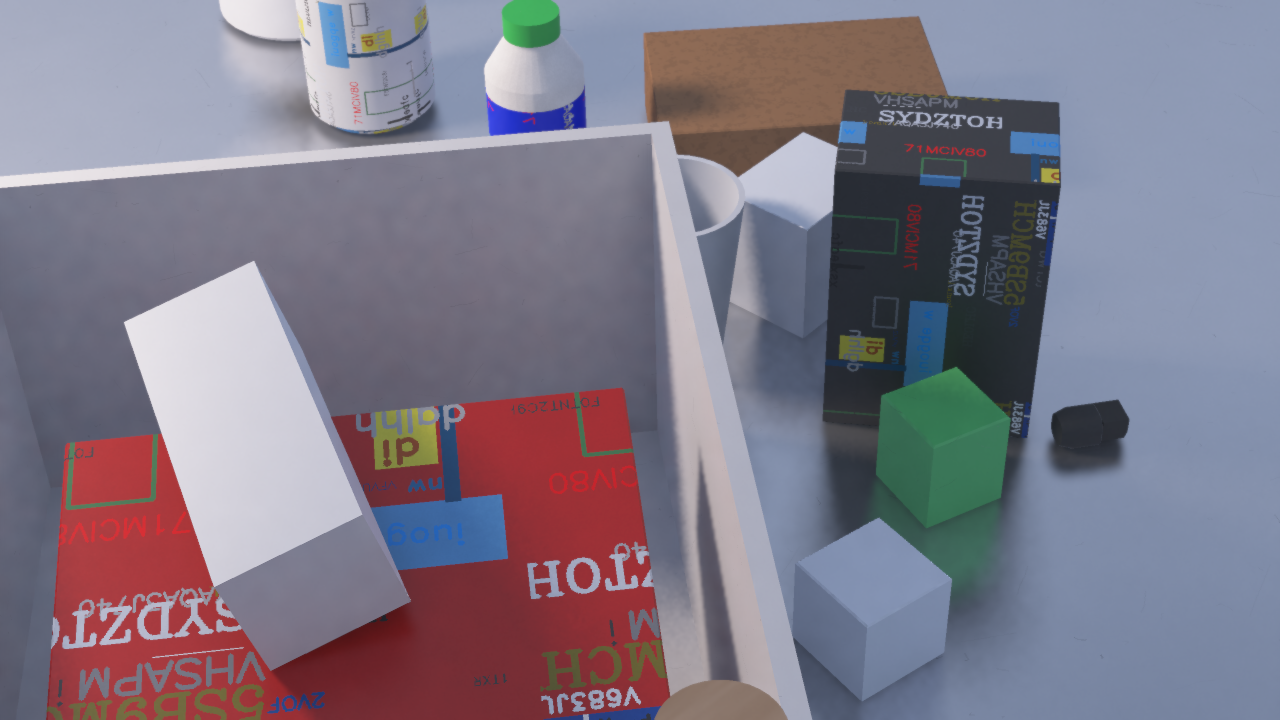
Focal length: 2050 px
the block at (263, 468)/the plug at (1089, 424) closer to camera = block
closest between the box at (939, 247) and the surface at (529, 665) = surface at (529, 665)
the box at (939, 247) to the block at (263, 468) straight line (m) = 0.340
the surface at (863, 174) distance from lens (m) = 0.884
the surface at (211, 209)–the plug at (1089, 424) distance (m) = 0.409
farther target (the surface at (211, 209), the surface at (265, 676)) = surface at (211, 209)
